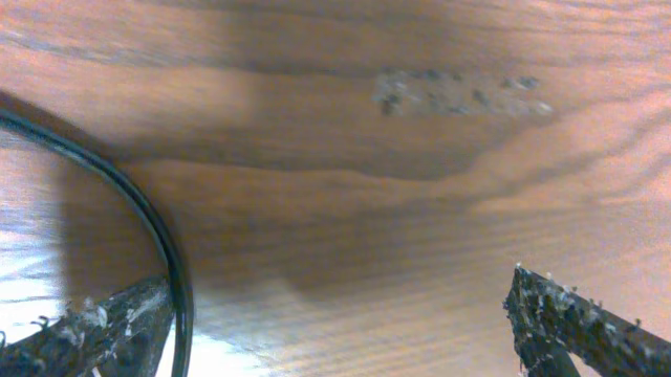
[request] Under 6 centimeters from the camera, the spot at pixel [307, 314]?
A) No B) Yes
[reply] A
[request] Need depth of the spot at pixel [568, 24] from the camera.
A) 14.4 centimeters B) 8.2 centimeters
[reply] A
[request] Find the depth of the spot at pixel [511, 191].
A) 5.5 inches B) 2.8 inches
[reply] A
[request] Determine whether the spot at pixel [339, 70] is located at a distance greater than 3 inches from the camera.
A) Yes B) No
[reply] A
